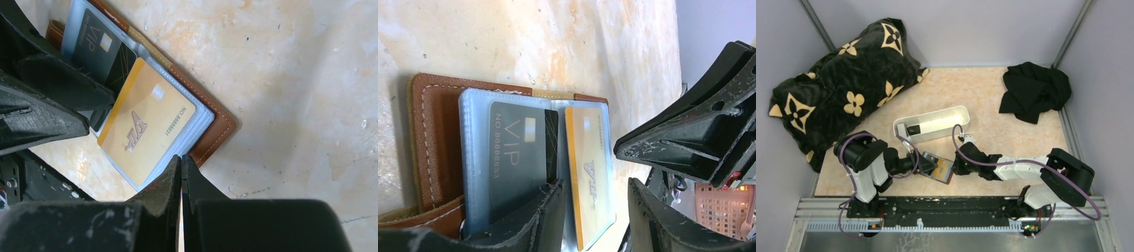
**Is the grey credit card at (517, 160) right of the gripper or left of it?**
left

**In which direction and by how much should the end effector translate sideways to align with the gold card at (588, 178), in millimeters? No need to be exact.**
left 4 mm

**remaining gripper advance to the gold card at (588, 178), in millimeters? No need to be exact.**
roughly 13 mm

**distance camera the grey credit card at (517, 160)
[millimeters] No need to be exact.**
roughly 110 mm

